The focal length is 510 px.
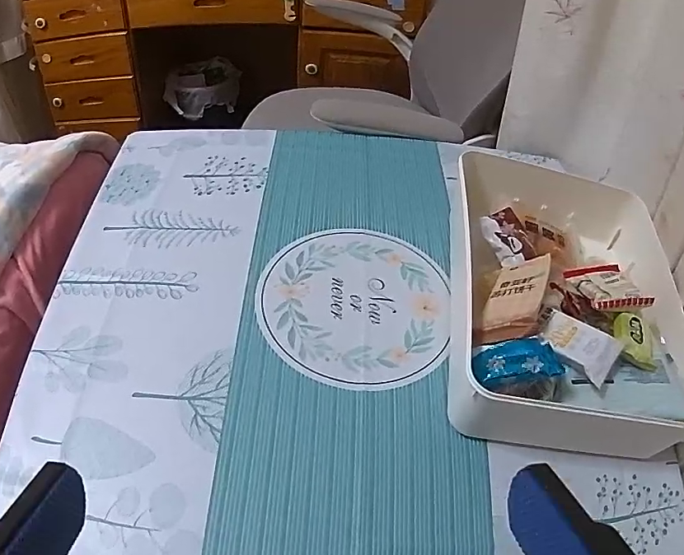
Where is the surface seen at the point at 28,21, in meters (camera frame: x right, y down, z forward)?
(-0.920, -0.814, 1.190)

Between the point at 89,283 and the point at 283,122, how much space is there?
705 millimetres

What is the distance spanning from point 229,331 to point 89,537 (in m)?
0.231

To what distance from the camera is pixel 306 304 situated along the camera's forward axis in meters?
0.507

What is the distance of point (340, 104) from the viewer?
2.391 feet

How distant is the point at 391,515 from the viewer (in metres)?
0.373

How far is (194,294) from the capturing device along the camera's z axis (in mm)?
503

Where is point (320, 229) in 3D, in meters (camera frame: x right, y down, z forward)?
(-0.024, -0.055, 0.581)

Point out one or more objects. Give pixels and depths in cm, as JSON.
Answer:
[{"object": "table", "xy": [147, 341], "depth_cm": 45.9}, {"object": "white bin", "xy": [567, 424], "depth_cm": 37.6}]

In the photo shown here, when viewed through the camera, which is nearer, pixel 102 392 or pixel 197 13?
pixel 102 392

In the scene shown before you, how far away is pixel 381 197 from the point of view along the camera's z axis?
2.063 feet

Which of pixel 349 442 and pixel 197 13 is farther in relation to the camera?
pixel 197 13

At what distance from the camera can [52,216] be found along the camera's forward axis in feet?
2.506

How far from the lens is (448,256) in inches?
22.49

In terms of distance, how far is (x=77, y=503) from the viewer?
0.315ft

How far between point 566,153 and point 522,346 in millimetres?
471

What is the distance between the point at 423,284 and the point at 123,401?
326 millimetres
